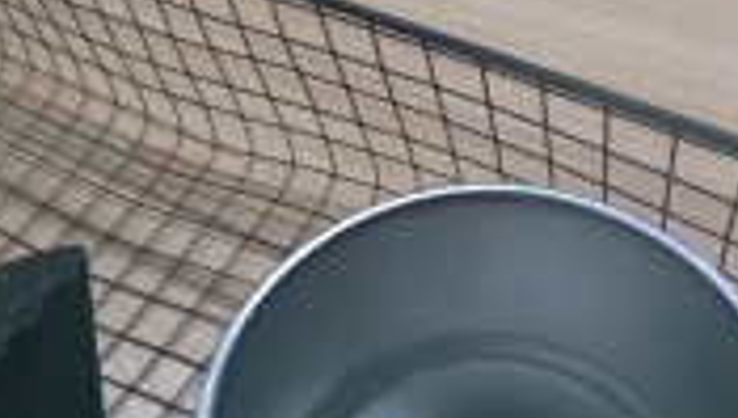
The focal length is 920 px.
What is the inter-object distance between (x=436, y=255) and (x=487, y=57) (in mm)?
46

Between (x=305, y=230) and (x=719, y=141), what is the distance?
12.5 centimetres

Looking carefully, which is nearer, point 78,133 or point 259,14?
point 78,133

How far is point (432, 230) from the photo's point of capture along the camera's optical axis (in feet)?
0.491

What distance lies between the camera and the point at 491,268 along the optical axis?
0.154 m

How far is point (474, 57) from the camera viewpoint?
0.179 metres

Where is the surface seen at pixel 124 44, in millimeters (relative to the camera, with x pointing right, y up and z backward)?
(-83, 56, -317)

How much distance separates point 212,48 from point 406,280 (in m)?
0.173

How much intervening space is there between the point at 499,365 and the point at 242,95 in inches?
6.12

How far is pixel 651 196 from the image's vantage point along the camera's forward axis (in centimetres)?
24.5

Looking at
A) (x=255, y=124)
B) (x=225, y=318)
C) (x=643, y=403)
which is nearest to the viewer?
(x=643, y=403)

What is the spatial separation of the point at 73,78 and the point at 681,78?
0.641ft

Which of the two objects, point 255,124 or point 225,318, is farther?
point 255,124

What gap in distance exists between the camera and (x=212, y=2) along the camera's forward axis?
328 millimetres

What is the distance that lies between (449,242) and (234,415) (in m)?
0.046

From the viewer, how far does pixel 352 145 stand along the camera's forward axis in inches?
10.50

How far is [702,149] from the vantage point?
25.5cm

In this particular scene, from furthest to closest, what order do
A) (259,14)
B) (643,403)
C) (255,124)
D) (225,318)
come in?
1. (259,14)
2. (255,124)
3. (225,318)
4. (643,403)

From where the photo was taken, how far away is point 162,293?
0.246 metres

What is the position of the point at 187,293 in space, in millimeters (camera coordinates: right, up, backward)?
(-48, -23, -245)

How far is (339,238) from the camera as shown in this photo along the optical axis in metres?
0.142

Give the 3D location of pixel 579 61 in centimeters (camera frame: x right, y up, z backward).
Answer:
(6.6, 4.6, -28.5)
